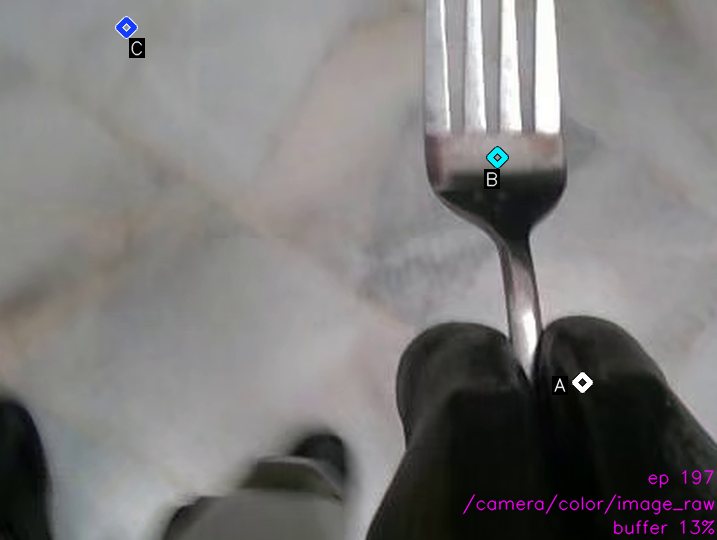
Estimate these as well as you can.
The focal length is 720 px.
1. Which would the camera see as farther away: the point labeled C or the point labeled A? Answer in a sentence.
My answer is the point labeled C.
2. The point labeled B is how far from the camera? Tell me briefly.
Depth: 11.2 cm.
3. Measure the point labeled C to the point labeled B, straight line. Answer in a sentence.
That's roughly 66.9 cm.
